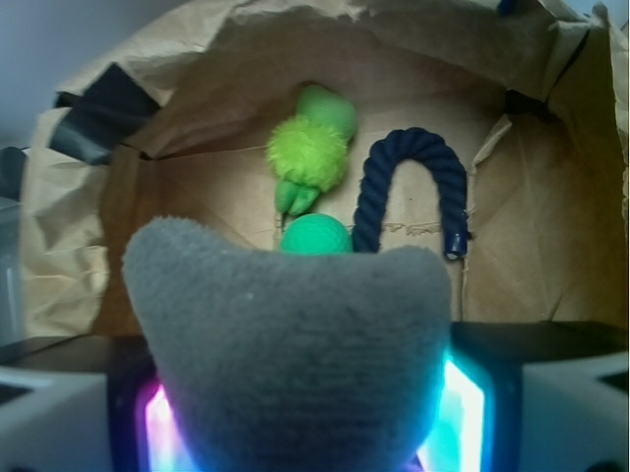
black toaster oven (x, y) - black toaster oven not found
green ball (x, y) - (315, 237)
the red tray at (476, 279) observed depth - not visible
lime fuzzy toy (x, y) - (306, 152)
